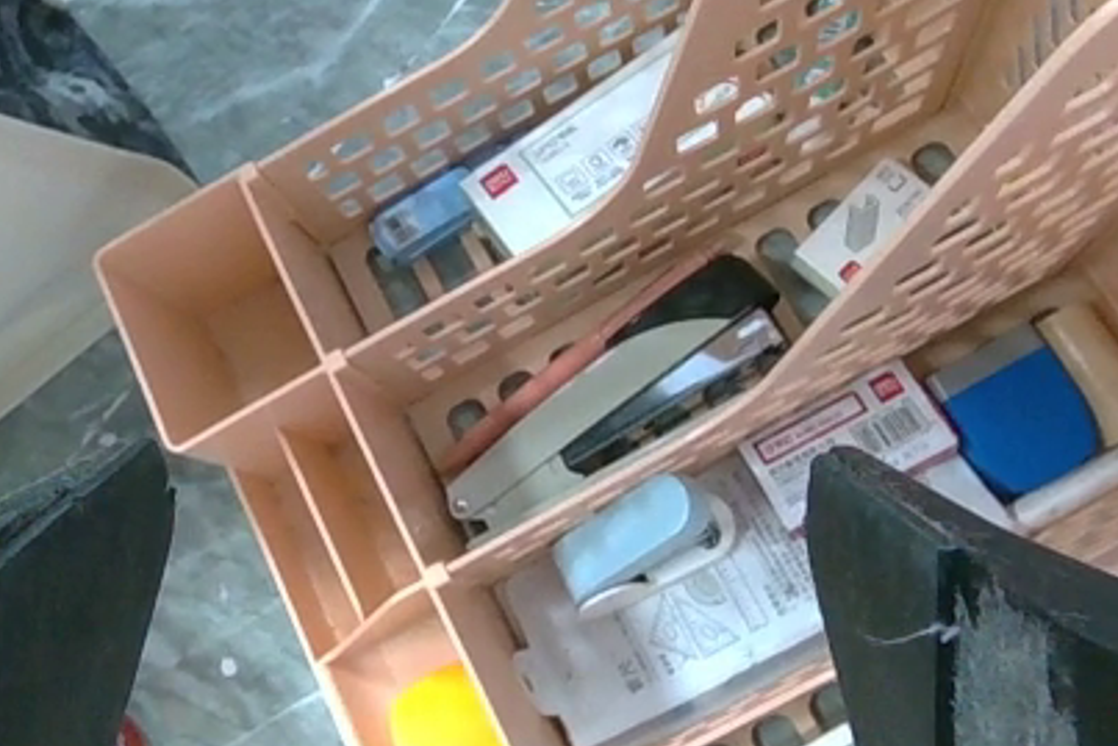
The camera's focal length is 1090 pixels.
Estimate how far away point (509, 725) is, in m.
0.342
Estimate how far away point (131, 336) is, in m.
0.388
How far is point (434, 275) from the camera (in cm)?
46.0
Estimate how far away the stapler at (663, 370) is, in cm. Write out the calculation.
True span ~ 14.5 cm
Edge pixels: (459, 518), (774, 290)
Span in pixels = sqrt((774 - 459)**2 + (518 - 290)**2) = 389 px
Depth = focal length * true span / span in pixels = 1090 * 14.5 / 389 = 40.6 cm
